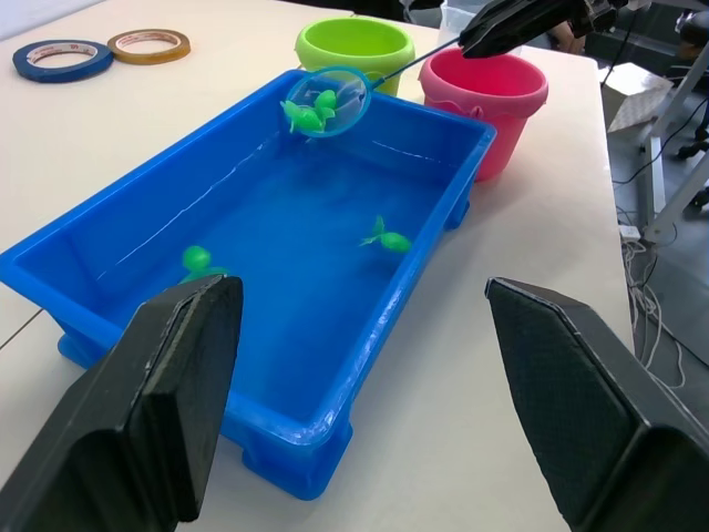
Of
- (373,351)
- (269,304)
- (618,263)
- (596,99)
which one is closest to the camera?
(373,351)

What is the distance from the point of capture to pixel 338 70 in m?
0.344

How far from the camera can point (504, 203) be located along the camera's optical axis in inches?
14.93

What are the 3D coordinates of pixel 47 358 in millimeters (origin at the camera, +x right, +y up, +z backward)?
(-166, -51, -235)

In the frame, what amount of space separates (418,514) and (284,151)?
0.288 m

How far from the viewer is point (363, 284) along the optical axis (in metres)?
0.279

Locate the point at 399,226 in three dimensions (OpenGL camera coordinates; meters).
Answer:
(0.035, 0.029, -0.326)

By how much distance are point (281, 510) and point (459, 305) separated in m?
0.160

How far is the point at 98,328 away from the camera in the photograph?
7.12 inches

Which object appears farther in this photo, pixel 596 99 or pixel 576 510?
pixel 596 99

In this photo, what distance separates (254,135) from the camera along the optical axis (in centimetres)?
33.0

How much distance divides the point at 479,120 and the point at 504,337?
0.273 meters

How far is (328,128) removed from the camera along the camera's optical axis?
1.148ft

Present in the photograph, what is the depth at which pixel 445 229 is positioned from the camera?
1.124 ft

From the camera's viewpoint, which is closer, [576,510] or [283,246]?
[576,510]

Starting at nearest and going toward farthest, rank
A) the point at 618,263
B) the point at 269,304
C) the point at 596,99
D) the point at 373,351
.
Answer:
the point at 373,351 < the point at 269,304 < the point at 618,263 < the point at 596,99

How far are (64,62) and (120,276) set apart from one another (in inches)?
16.30

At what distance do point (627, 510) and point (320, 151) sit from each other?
36.2cm

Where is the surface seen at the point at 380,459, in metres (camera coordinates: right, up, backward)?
(0.014, -0.093, -0.208)

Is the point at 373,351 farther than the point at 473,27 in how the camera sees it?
No

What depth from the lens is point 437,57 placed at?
1.167 feet

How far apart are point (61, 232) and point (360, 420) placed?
0.175 meters

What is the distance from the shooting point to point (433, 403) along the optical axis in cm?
23.0
